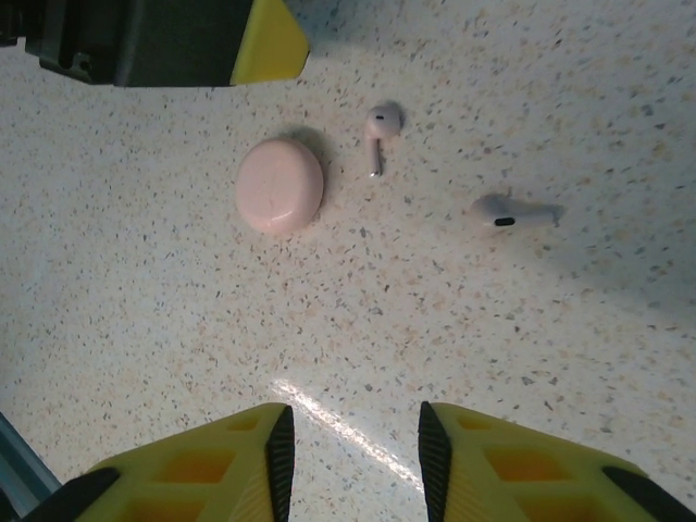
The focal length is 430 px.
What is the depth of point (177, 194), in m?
0.265
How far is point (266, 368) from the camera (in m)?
0.229
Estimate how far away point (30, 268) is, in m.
0.332
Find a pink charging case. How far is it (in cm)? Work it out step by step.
Pixel: (280, 185)
Edges: (279, 138), (279, 234)
Span in the image = 234 − 138 = 96 px
Real span ≈ 4.7 cm
Depth = focal length × real span / span in the image = 430 × 4.7 / 96 = 21.1 cm
